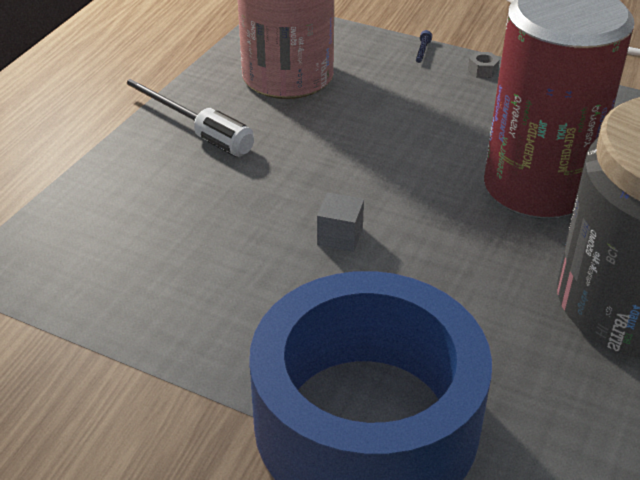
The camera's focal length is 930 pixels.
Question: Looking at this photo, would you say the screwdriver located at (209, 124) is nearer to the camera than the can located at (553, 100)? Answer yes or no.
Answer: No.

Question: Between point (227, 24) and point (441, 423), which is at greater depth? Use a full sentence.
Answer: Between point (227, 24) and point (441, 423), the object deeper in the scene is point (227, 24).

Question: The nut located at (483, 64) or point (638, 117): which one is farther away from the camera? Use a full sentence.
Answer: As for the nut located at (483, 64) and point (638, 117), the farther away is the nut located at (483, 64).

